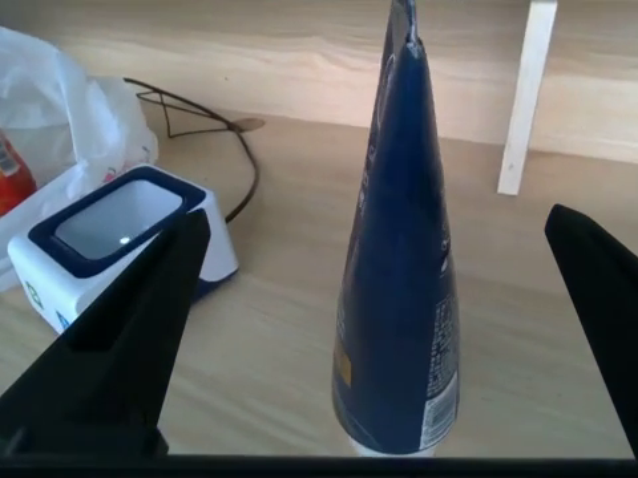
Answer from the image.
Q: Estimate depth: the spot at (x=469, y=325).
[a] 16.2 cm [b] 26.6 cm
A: b
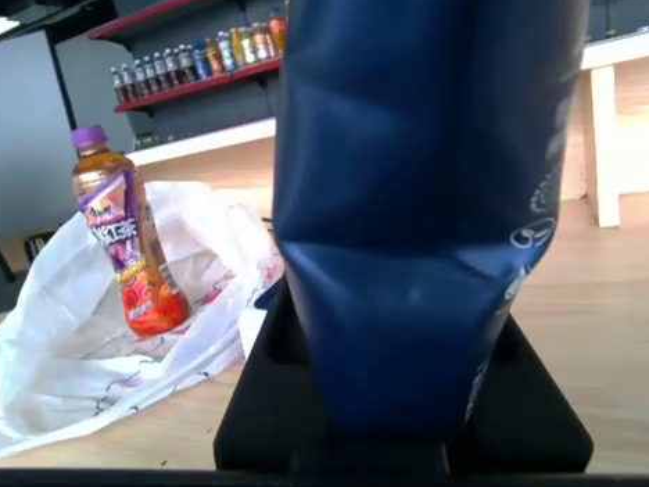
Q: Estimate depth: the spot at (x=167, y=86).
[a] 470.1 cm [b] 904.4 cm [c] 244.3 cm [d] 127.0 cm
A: c
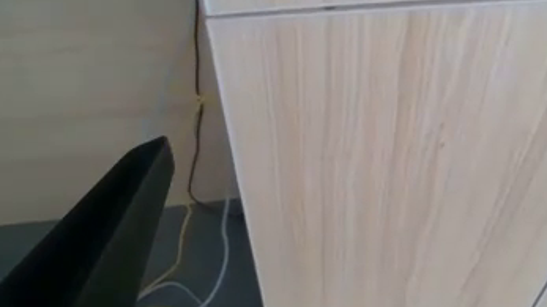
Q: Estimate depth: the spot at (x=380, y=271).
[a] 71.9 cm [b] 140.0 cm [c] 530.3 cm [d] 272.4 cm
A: a
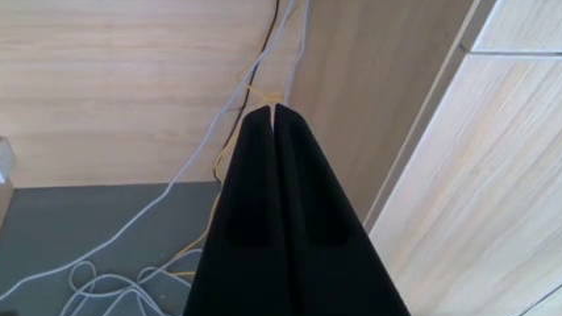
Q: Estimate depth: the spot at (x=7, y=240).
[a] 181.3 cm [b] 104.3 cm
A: b
